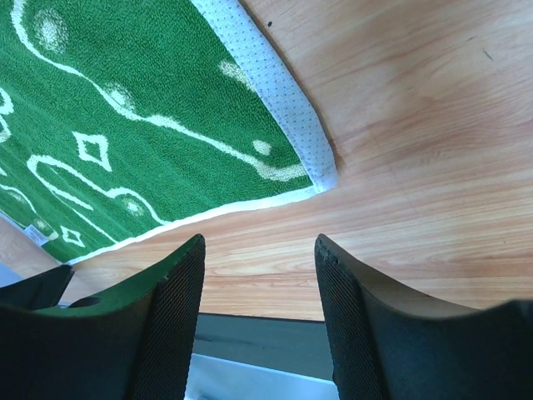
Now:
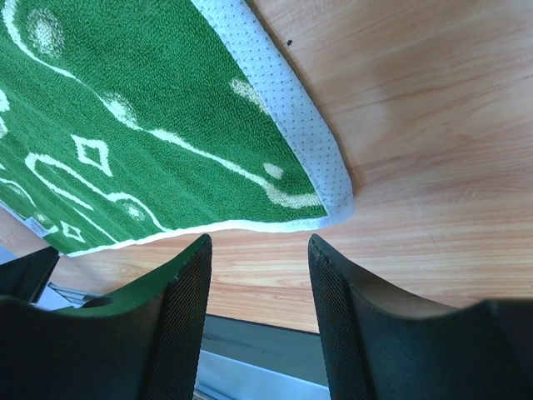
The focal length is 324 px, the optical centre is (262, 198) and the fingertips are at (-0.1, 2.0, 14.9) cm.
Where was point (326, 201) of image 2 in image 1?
[310, 171]
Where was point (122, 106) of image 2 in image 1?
[121, 95]
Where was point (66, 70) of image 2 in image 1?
[69, 65]
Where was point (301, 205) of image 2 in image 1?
[289, 177]
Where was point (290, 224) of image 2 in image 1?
[279, 198]
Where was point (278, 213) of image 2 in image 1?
[268, 188]
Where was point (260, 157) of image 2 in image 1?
[249, 133]
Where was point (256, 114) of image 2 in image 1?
[244, 92]
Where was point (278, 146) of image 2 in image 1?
[264, 120]
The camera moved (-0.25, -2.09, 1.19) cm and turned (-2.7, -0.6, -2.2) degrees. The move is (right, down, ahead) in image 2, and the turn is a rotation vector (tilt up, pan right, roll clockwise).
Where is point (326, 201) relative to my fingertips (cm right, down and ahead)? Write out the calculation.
Match in image 1: (310, 171)
Lens distortion: small
Without the rotation = (310, 171) rotated by (2.7, 0.6, 2.2) degrees = (315, 157)
Shift in y = 157 - 201 = -44 px
Pixels from centre = 157 - 198 = -41 px
Depth = (focal length · move down - pixels from centre · move ahead) / shift = (324 · (-2.09) - (-41) · 1.19) / (-44) = (-677.16 - (-48.79)) / (-44) = -628.37 / (-44) = 14.3 cm
Right of the camera = (x - centre x) · depth / focal length = (326 - 262) · 14.3 / 324 = 2.8 cm
Down from the camera = (y - centre y) · depth / focal length = (201 - 198) · 14.3 / 324 = 0.1 cm
Offset = (right, down, depth) - fingertips = (2.8, 0.1, 14.3) - (-0.1, 2.0, 14.9) = (2.9, -1.9, -0.6) cm
Between the fingers? maybe
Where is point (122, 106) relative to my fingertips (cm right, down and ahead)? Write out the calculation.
Match in image 1: (121, 95)
Lens distortion: small
Without the rotation = (121, 95) rotated by (2.7, 0.6, 2.2) degrees = (127, 73)
Shift in y = 73 - 106 = -33 px
Pixels from centre = 73 - 198 = -125 px
Depth = (focal length · move down - pixels from centre · move ahead) / shift = (324 · (-2.09) - (-125) · 1.19) / (-33) = (-677.16 - (-148.75)) / (-33) = -528.41 / (-33) = 16.0 cm
Right of the camera = (x - centre x) · depth / focal length = (122 - 262) · 16.0 / 324 = -6.9 cm
Down from the camera = (y - centre y) · depth / focal length = (106 - 198) · 16.0 / 324 = -4.5 cm
Offset = (right, down, depth) - fingertips = (-6.9, -4.5, 16.0) - (-0.1, 2.0, 14.9) = (-6.8, -6.5, 1.1) cm
Between the fingers? no
